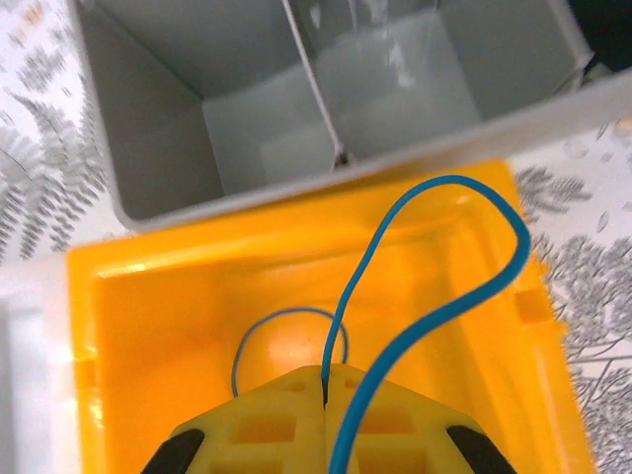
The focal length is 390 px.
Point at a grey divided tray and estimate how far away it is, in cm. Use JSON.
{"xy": [433, 86], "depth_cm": 17.0}
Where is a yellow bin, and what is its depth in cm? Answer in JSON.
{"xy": [165, 301], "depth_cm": 13.0}
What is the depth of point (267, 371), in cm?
16.9
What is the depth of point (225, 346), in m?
0.170
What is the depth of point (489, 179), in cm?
8.9
